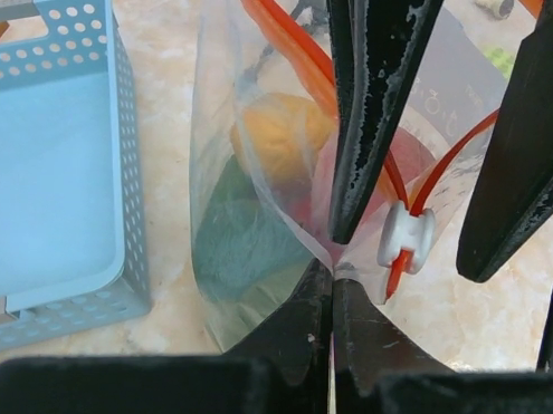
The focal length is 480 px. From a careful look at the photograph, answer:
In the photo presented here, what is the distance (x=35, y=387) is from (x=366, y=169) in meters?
0.072

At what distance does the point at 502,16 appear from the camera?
505 millimetres

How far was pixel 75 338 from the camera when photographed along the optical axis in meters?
0.354

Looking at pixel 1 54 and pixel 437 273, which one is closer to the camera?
pixel 437 273

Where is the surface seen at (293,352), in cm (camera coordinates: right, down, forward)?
(0.3, 2.5, 8.2)

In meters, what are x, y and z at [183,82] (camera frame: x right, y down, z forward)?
(-0.091, -0.124, 0.493)

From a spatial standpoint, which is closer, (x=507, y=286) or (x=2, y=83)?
(x=507, y=286)

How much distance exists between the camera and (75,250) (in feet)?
1.285

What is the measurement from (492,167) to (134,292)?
26.0 cm

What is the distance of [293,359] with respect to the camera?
77mm

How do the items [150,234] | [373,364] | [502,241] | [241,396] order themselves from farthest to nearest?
[150,234] > [502,241] > [373,364] > [241,396]

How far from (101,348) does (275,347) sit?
300 mm

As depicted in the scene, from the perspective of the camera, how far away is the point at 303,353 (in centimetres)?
8.1

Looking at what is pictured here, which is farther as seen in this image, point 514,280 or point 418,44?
point 514,280

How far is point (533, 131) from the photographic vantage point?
0.096 metres

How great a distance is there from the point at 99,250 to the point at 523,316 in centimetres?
32.2

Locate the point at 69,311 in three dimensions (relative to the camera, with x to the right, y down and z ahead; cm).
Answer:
(-12.9, 6.6, 31.9)

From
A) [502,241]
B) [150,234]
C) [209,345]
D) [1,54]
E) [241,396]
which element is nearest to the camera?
[241,396]

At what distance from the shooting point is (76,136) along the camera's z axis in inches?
18.04

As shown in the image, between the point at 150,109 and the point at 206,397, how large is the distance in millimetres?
469

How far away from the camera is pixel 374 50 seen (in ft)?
0.267

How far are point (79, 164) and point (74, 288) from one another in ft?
0.616

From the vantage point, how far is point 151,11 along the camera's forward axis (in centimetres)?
56.2
